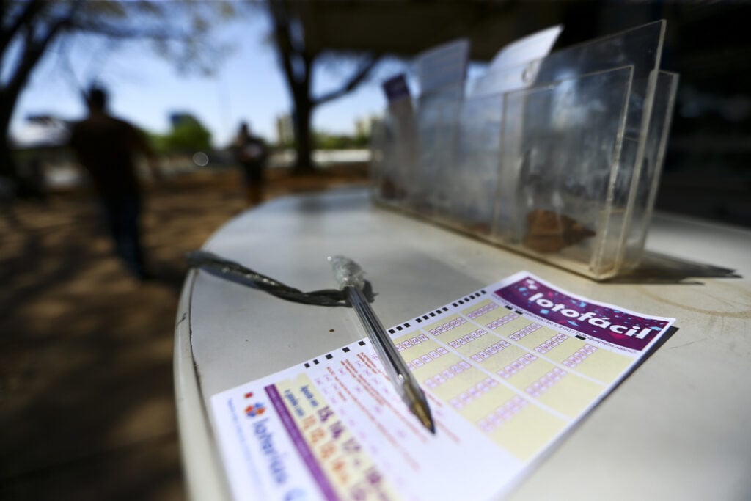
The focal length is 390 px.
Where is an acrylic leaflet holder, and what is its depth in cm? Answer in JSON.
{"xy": [540, 154], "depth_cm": 34.5}
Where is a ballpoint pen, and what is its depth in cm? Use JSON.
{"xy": [381, 339], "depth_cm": 22.1}
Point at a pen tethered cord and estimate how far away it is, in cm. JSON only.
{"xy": [268, 282], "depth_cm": 29.4}
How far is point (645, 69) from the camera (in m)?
0.272
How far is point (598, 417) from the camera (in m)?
0.179
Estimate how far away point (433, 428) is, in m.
0.174
